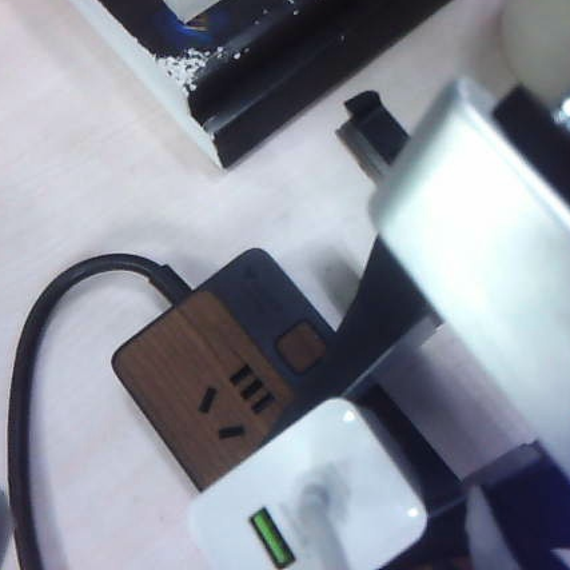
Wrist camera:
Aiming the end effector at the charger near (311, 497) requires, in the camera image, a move down.
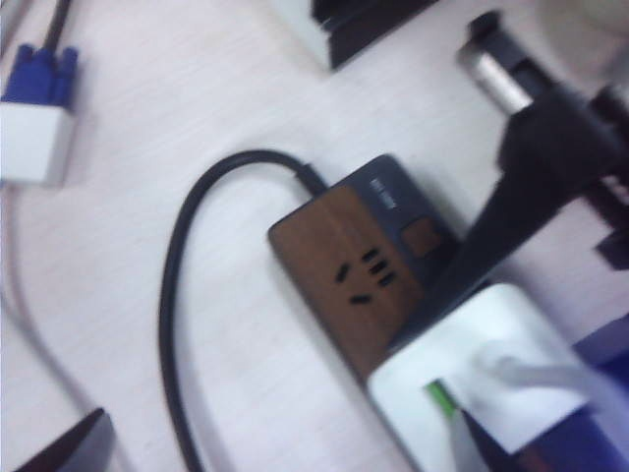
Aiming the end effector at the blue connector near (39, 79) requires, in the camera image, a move up.
